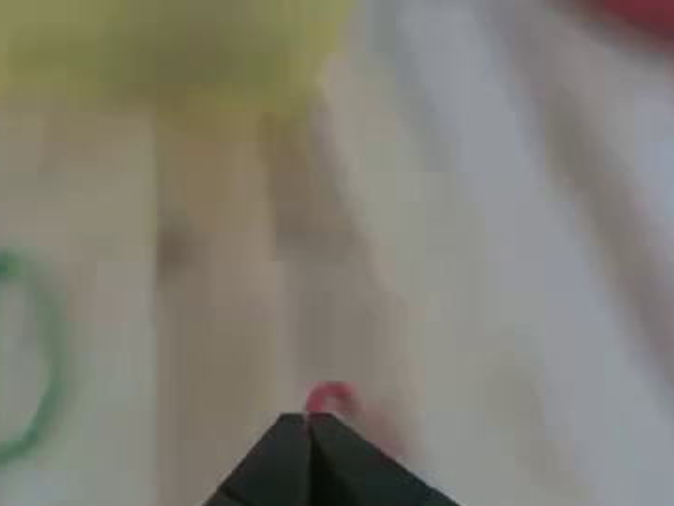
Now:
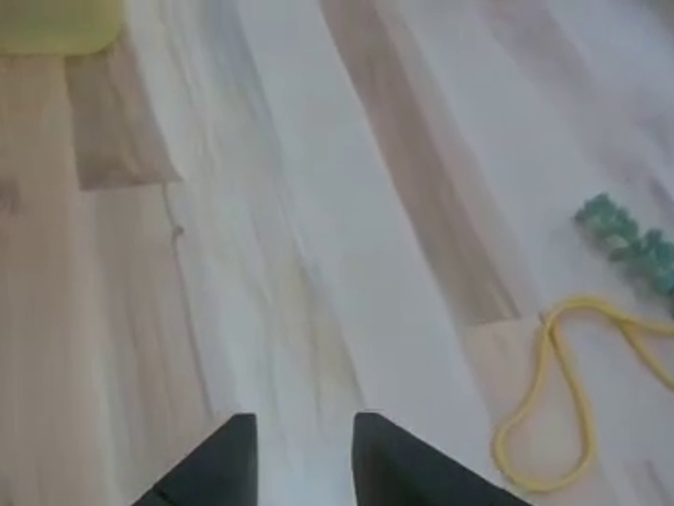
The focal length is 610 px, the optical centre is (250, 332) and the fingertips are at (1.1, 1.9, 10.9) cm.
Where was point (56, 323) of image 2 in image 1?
[246, 390]
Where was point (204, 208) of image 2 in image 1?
[397, 275]
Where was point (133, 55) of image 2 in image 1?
[328, 112]
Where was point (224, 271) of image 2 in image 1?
[417, 341]
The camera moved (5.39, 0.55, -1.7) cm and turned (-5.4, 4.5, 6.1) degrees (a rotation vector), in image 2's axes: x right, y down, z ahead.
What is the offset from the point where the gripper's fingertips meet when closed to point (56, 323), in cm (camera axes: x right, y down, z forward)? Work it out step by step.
Same point in image 1: (246, 390)
Lens distortion: small
Without the rotation = (246, 390) rotated by (5.4, -4.5, -6.1) degrees = (201, 335)
Shift in x = 201 - 56 = 145 px
Pixels from centre = 201 - 250 = -49 px
Depth = (focal length × move right - pixels from centre × move ahead) / shift = (610 × 5.39 - (-49) × (-1.7)) / 145 = (3287.9 - 83.3) / 145 = 3204.6 / 145 = 22.1 cm
Right of the camera = (x - centre x) × depth / focal length = (56 - 250) × 22.1 / 610 = -7.0 cm
Down from the camera = (y - centre y) × depth / focal length = (323 - 332) × 22.1 / 610 = -0.3 cm
From the fingertips = (right, down, depth) - fingertips = (-7.0, -0.3, 22.1) - (1.1, 1.9, 10.9) = (-8.1, -2.2, 11.2) cm
Between the fingers? no
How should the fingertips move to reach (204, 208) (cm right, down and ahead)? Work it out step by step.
Same point in image 1: (397, 275)
Lens distortion: small
Without the rotation = (397, 275) rotated by (5.4, -4.5, -6.1) degrees = (339, 205)
Shift in x = 339 - 204 = 135 px
Pixels from centre = 339 - 250 = 89 px
Depth = (focal length × move right - pixels from centre × move ahead) / shift = (610 × 5.39 - 89 × (-1.7)) / 135 = (3287.9 - (-151.3)) / 135 = 3439.2 / 135 = 25.5 cm
Right of the camera = (x - centre x) × depth / focal length = (204 - 250) × 25.5 / 610 = -1.9 cm
Down from the camera = (y - centre y) × depth / focal length = (208 - 332) × 25.5 / 610 = -5.2 cm
From the fingertips = (right, down, depth) - fingertips = (-1.9, -5.2, 25.5) - (1.1, 1.9, 10.9) = (-3.0, -7.1, 14.6) cm
Between the fingers? no
